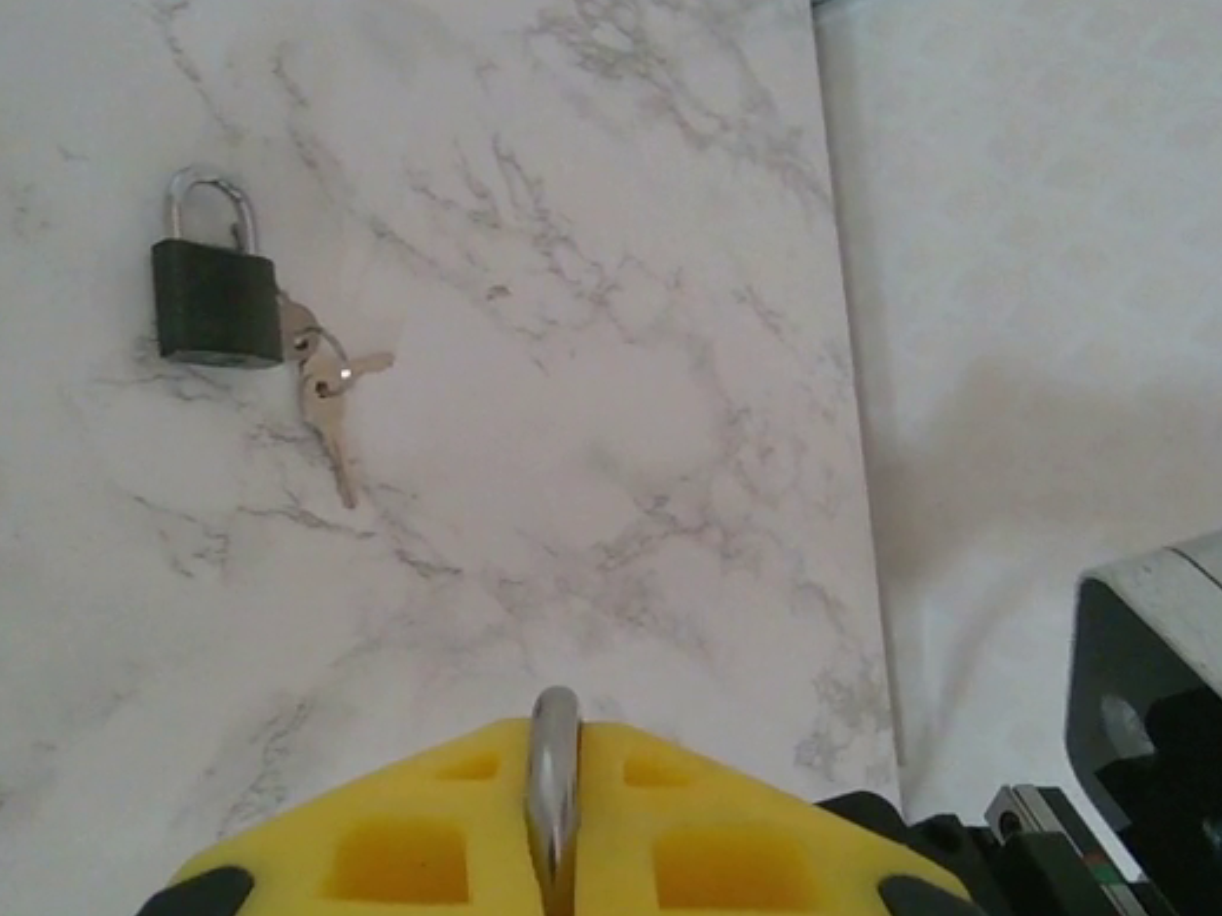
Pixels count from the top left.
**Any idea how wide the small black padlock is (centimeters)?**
3.0 cm.

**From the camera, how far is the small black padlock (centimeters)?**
22.6 cm.

